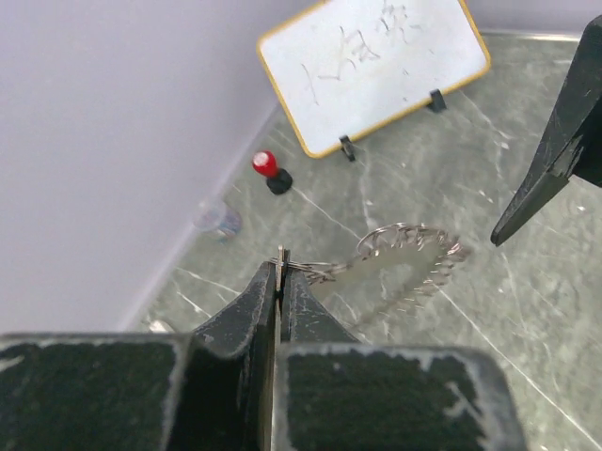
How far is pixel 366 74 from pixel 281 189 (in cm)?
21.7

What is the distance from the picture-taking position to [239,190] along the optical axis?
0.648m

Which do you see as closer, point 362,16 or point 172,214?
point 362,16

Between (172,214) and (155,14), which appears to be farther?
(172,214)

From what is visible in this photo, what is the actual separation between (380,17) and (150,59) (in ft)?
1.114

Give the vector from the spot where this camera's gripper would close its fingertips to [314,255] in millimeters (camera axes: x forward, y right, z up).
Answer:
(382, 20, -20)

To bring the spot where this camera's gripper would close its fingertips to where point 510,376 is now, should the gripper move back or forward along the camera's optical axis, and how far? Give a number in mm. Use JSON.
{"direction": "forward", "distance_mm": 226}

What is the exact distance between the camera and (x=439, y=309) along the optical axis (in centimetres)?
43.1

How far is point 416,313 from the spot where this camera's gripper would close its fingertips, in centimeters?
33.3

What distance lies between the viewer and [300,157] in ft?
2.053

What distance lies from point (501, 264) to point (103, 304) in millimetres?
574

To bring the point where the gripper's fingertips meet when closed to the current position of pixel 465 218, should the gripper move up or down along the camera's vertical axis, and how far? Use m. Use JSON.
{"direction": "up", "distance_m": 0.031}

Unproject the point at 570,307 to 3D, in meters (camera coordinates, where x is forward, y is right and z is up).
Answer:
(0.381, 0.283, -0.084)

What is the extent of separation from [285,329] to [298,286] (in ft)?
0.103

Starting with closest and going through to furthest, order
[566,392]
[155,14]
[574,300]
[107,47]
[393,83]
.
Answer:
[566,392] < [574,300] < [107,47] < [155,14] < [393,83]

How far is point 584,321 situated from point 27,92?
0.651 m

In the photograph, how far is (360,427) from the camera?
30 millimetres

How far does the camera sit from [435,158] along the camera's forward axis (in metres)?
0.524

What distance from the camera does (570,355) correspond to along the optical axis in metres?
0.364

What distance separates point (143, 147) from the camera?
544mm

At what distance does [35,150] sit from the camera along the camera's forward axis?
43.9cm

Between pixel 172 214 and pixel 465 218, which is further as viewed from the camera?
pixel 172 214

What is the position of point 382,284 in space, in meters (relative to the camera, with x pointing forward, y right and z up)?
(0.473, 0.106, -0.072)

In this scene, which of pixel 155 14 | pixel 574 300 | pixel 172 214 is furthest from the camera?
pixel 172 214

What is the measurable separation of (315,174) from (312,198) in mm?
46

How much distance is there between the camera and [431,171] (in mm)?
517

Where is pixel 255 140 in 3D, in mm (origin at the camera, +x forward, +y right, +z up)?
(696, -84, 165)
